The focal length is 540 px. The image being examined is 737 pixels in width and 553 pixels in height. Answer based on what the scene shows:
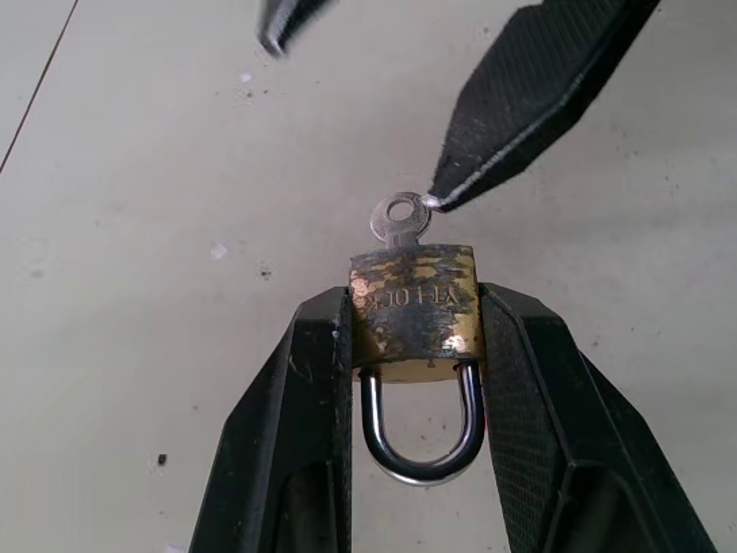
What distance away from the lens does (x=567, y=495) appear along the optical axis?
61mm

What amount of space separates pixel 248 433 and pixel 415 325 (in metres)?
0.035

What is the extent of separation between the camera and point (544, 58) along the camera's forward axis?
0.326 feet

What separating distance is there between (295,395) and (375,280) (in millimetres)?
33

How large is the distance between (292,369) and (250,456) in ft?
0.042

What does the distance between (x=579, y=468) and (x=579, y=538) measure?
0.035ft

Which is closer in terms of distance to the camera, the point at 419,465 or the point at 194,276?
the point at 419,465

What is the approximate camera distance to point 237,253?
18.3 centimetres

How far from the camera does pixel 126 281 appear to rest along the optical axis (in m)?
0.181

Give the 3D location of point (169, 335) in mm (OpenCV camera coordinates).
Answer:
(-63, 19, 169)

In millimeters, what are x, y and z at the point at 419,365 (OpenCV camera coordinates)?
(9, 15, 92)

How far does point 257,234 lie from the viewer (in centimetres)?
18.6

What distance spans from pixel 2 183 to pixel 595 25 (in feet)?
0.730

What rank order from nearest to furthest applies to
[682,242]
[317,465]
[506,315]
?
[317,465], [506,315], [682,242]

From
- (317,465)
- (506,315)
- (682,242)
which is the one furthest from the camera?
(682,242)

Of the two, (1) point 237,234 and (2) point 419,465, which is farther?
(1) point 237,234

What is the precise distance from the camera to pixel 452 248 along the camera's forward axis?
0.313 ft

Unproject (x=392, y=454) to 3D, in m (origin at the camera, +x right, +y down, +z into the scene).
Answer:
(0.004, 0.029, 0.089)

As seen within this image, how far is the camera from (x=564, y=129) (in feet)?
0.327

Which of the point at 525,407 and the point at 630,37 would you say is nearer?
the point at 525,407

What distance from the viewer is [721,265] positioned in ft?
0.541

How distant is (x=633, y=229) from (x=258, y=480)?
15.4 centimetres

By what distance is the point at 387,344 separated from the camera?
0.297ft
